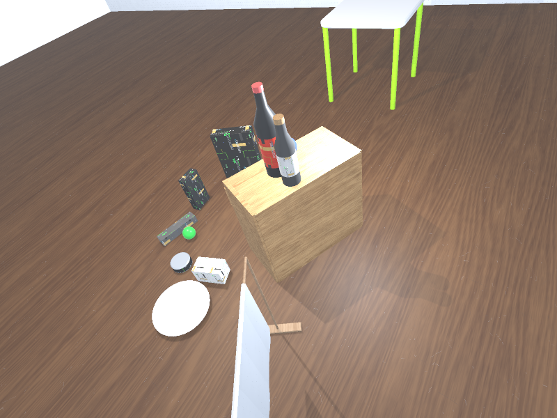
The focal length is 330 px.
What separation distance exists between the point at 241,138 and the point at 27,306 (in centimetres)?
115.6

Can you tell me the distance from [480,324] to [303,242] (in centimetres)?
60.7

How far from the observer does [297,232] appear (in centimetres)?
115.0

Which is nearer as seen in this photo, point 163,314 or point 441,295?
point 441,295

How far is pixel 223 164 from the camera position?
161.8 cm

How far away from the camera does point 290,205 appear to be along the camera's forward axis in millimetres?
1051

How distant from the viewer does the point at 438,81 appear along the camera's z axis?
1994mm

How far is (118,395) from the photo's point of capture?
1089 millimetres

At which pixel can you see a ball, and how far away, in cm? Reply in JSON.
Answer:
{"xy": [189, 233], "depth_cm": 146.3}

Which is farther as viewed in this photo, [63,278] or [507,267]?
[63,278]

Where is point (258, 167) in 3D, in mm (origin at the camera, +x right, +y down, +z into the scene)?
(-68, -141, 1141)

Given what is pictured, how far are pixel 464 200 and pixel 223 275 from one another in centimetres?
101.0

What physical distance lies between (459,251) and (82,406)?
4.532 ft

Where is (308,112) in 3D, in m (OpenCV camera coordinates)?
(0.184, -0.585, 2.031)

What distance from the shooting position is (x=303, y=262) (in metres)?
1.27

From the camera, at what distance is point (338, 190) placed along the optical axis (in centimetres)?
114.4

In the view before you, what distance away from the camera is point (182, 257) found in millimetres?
1391

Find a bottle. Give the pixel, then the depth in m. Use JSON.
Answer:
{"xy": [286, 153], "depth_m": 0.952}

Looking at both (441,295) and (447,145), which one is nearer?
(441,295)

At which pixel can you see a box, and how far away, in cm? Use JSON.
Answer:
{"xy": [235, 148], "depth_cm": 153.9}
